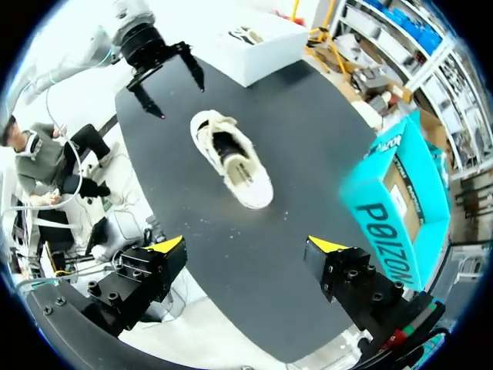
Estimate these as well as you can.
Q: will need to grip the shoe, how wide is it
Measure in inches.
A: 3.4 in.
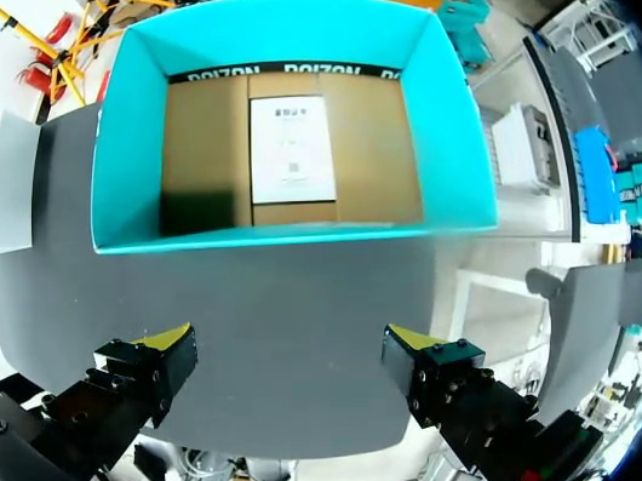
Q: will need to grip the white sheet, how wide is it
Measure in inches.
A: 4.5 in.
